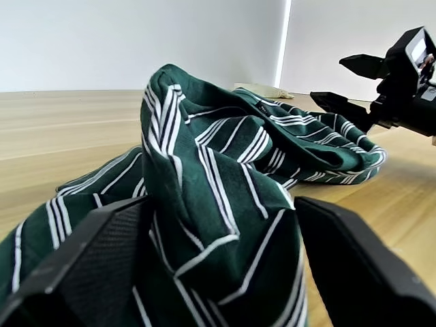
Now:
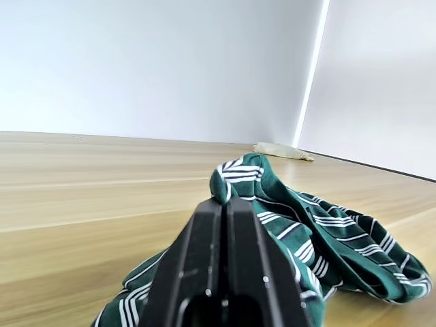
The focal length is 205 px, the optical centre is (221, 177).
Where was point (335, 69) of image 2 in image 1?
out of view
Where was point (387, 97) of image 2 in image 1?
[370, 19]
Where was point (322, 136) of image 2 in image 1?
[303, 72]
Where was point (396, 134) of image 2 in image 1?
hidden
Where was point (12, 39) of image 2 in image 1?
out of view
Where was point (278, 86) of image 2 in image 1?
[253, 15]
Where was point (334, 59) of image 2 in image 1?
out of view
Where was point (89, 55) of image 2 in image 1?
out of view
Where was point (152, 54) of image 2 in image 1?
out of view
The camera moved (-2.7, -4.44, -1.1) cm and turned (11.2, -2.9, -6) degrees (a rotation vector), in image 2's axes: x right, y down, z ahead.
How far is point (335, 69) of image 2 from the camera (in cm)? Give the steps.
Same point in image 1: out of view, so can't triangulate
Estimated depth ≈ 88.0 cm
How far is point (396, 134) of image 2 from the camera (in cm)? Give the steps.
Same point in image 1: hidden, so can't triangulate
Estimated depth ≈ 76.2 cm
